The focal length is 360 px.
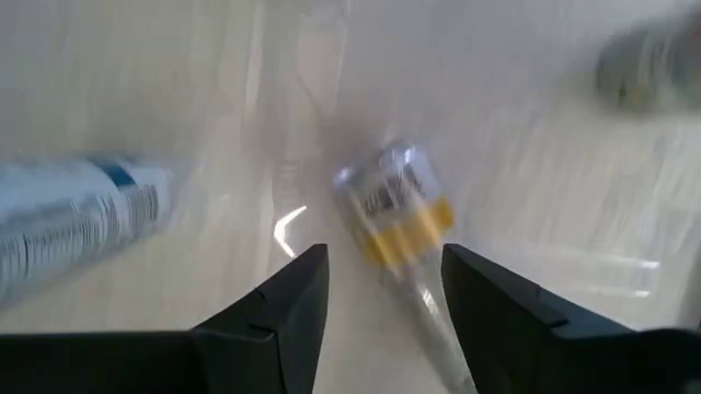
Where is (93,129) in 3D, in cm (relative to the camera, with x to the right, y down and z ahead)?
(-16.4, -4.2, 21.9)

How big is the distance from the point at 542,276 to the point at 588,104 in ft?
0.395

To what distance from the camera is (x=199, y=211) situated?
0.231 metres

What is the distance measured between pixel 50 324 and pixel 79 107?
0.148m

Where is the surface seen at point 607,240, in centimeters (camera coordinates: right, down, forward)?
(17.6, 3.0, 24.8)

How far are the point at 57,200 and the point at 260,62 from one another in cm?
12.8

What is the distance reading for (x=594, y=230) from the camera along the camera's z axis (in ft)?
0.809

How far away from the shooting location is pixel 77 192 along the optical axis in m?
0.158

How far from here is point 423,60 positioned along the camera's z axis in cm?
22.2

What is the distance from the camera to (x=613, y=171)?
240 mm

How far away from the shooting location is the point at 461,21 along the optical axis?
0.717 feet

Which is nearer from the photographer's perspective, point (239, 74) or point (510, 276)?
point (510, 276)

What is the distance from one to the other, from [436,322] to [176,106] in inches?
8.86

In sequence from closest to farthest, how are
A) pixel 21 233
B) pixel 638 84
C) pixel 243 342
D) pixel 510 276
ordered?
pixel 243 342
pixel 510 276
pixel 21 233
pixel 638 84

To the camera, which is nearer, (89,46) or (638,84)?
(638,84)

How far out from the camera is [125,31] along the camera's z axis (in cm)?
21.0

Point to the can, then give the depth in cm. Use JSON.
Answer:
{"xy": [400, 213], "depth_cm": 17.9}

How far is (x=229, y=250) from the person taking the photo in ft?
0.775
